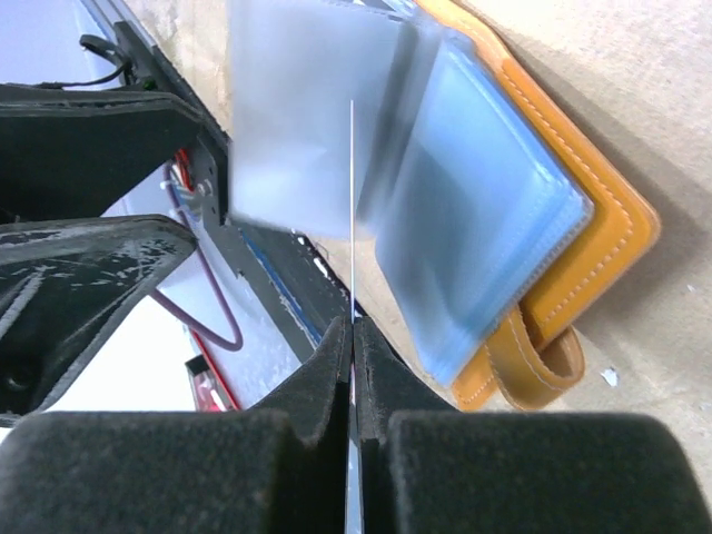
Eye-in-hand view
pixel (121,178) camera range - 16 cm
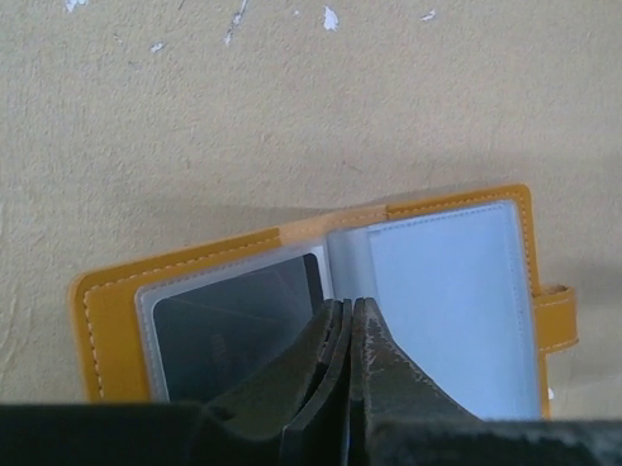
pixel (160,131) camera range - 16 cm
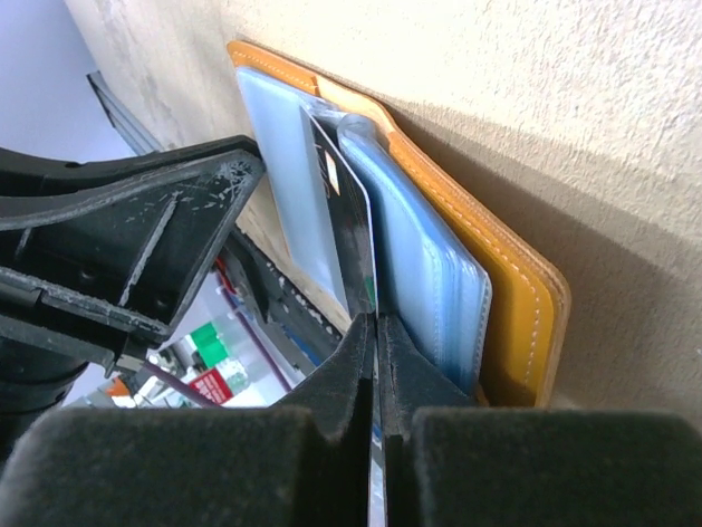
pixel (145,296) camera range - 21 cm
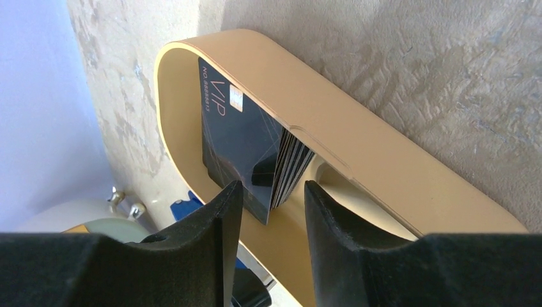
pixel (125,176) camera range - 51 cm
